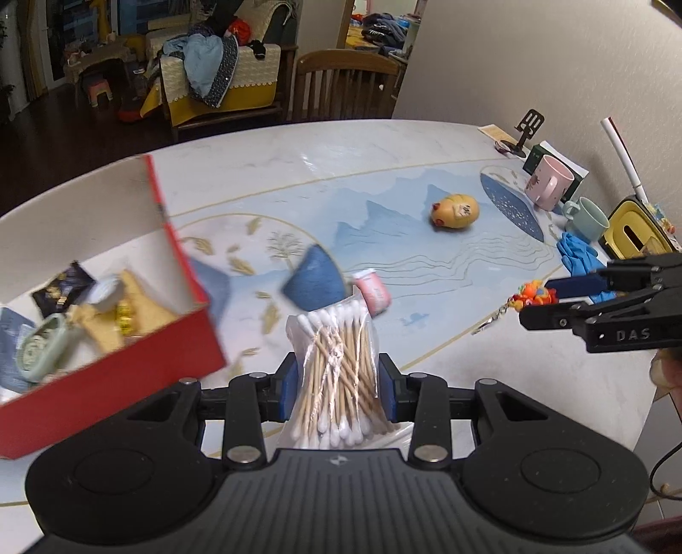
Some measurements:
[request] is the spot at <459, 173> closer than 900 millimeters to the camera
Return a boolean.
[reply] true
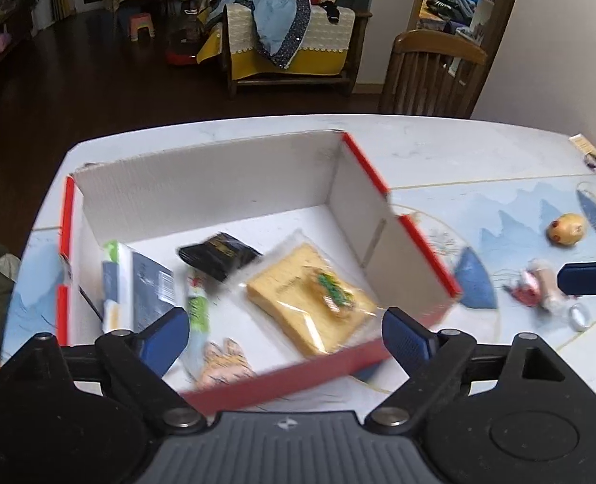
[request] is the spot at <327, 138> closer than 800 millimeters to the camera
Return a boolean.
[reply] true
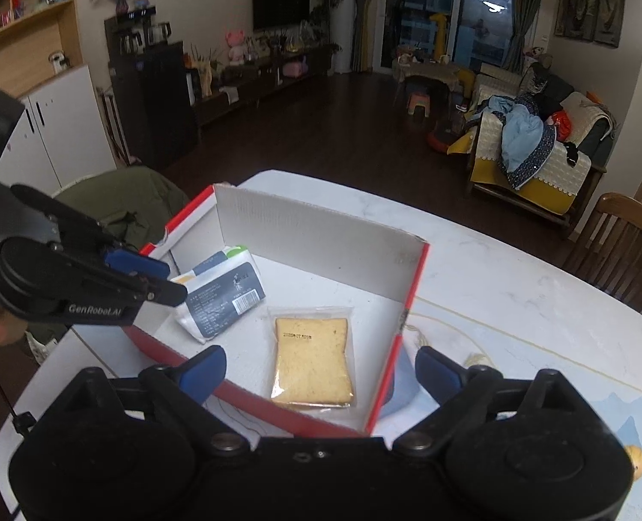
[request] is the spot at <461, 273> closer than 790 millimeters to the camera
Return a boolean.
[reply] true
